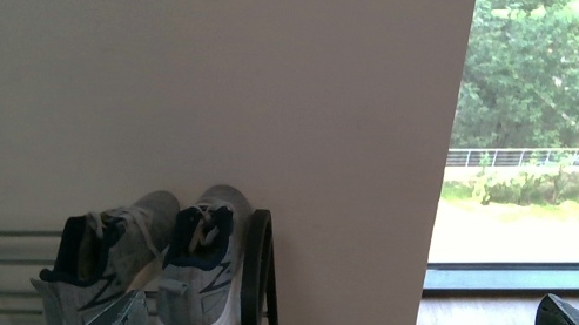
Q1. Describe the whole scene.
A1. A pair of grey-white sneakers with dark linings sits on a dark rack at the lower left, in front of a plain, shaded wall. On the right, a bright window shows trees, a railing and sunlit ground outside. Dark tips, likely the gripper's, poke in at the bottom edge.

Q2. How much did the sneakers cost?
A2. I can't tell from the photo.

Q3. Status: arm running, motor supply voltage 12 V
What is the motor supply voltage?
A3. 12 V

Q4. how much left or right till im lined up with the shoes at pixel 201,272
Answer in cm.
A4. left by 10.7

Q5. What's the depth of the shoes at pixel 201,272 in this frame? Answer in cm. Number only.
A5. 44.4

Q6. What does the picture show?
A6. A pair of light-coloured sneakers rests on a rack against a plain wall, beside a window looking out on greenery.

